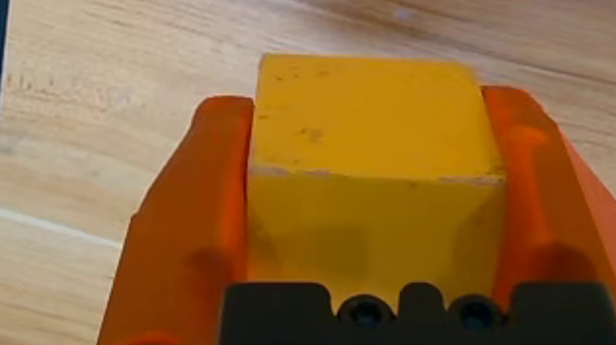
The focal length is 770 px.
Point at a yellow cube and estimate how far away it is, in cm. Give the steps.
Pixel: (375, 170)
Opposite edges: (248, 178), (503, 188)
Size in pixels = sqrt((503 - 248)^2 + (188 - 178)^2) = 255 px
Physical size: about 4.0 cm
Depth = focal length * physical size / size in pixels = 770 * 4.0 / 255 = 12.1 cm
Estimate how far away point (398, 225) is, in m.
0.122
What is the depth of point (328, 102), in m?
0.133
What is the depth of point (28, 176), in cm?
23.5
